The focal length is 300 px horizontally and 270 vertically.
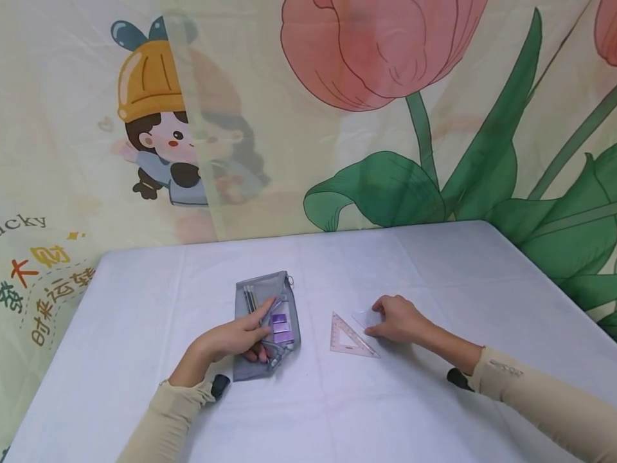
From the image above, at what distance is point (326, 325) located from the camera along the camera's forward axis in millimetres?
586

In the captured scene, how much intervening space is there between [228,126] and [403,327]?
46.8cm

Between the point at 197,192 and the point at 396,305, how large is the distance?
17.81 inches

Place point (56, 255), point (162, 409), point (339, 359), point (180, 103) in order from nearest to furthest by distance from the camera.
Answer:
point (162, 409) → point (180, 103) → point (339, 359) → point (56, 255)

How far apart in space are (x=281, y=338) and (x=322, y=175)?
14.15 inches

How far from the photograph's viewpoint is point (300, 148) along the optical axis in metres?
0.569

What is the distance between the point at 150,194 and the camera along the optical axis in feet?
2.022

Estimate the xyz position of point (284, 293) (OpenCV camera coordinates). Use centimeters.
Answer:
(-4.9, 14.1, 61.7)

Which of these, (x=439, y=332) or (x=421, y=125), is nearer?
(x=439, y=332)

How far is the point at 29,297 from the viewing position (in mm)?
569

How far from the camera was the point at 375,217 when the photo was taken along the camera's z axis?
76.3 cm

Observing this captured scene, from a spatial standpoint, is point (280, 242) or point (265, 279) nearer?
point (265, 279)

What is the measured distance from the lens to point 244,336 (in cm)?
45.7

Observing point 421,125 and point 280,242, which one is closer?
point 421,125

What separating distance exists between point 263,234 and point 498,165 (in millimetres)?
572

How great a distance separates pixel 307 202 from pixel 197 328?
0.373m

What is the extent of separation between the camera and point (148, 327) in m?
0.557

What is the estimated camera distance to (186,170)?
570 millimetres

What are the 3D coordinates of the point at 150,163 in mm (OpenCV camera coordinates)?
(-309, -149, 562)

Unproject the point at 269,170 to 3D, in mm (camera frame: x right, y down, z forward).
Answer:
(-78, -134, 596)

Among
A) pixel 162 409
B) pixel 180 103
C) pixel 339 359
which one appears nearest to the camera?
pixel 162 409

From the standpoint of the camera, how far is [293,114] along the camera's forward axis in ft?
1.685

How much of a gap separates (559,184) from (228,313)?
738mm
